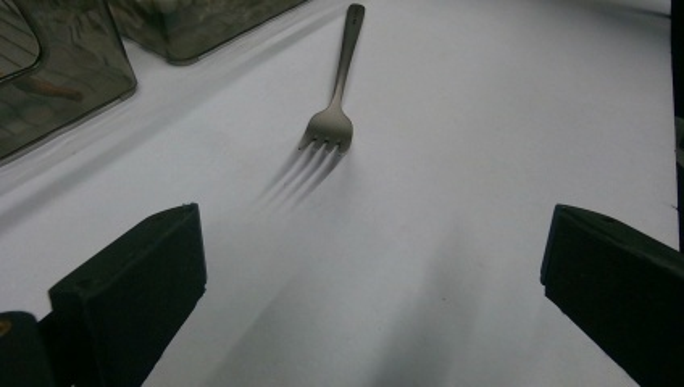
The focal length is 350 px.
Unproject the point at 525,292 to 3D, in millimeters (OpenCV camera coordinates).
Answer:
(73, 39, 139)

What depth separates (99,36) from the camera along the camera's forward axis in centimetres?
15.5

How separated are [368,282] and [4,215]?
0.142 meters

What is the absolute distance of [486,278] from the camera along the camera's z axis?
0.141 m

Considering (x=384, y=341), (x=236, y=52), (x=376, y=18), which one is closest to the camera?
(x=384, y=341)

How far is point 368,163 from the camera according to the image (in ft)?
0.564

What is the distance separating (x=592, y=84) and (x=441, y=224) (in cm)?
18.2

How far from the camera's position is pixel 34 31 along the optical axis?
0.438 feet

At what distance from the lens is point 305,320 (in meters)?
0.122

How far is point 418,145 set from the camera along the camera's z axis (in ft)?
0.604

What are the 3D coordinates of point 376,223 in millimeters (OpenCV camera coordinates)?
(15, 13, 151)

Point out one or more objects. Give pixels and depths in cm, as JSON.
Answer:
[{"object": "metal fork", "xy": [334, 97], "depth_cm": 19.8}]

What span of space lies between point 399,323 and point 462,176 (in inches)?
3.28

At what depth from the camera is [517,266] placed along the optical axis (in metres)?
0.146

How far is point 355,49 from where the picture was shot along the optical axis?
0.771 ft

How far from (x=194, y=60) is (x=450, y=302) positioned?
0.622 ft

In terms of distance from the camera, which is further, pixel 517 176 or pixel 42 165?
pixel 517 176

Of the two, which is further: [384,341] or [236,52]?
[236,52]
